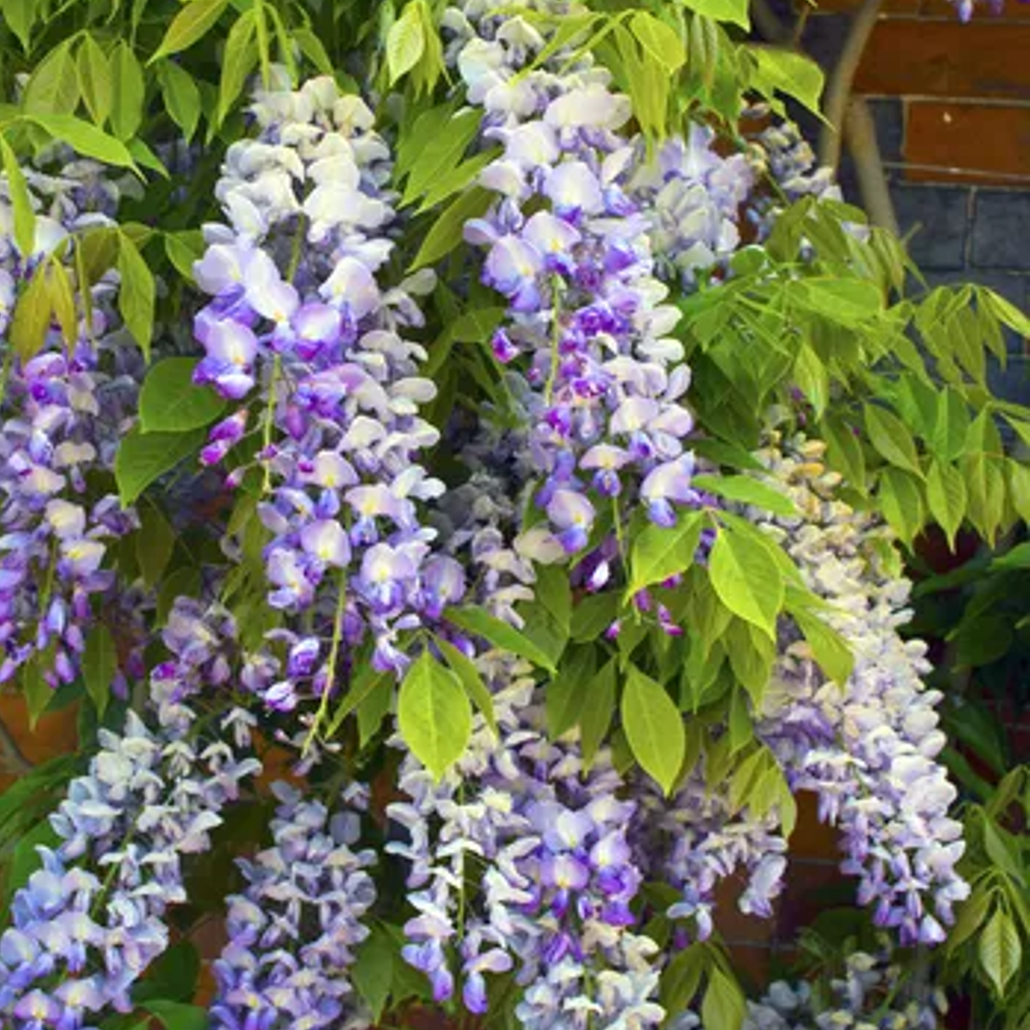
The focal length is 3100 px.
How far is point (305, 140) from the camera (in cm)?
153.1
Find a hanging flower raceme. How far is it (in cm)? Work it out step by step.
Pixel: (320, 388)
Opposite edges: (290, 92), (332, 695)
Apparent size = √((332 - 290)² + (695 - 92)²) = 604 px
True size ≈ 29.5 cm
Depth = focal length · true size / apparent size = 3100 · 29.5 / 604 = 151.4 cm
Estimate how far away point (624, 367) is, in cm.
151.0
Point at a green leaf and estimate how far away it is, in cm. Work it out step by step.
Pixel: (653, 727)
Opposite edges: (633, 671), (668, 795)
Apparent size = √((668 - 633)² + (795 - 671)²) = 129 px
True size ≈ 6.6 cm
Depth = focal length · true size / apparent size = 3100 · 6.6 / 129 = 158.6 cm
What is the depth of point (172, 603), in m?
1.71
